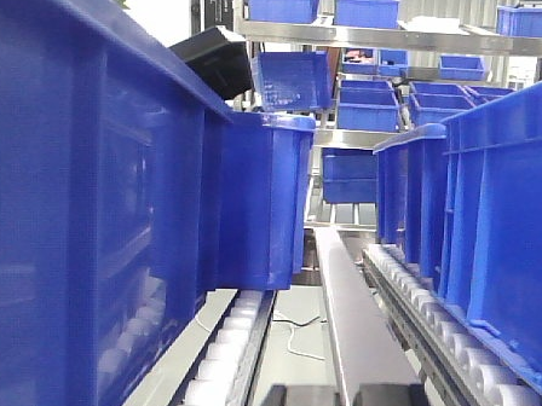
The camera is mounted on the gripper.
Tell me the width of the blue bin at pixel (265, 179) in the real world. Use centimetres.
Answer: about 7.5 centimetres
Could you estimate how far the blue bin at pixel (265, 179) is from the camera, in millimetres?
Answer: about 542 millimetres
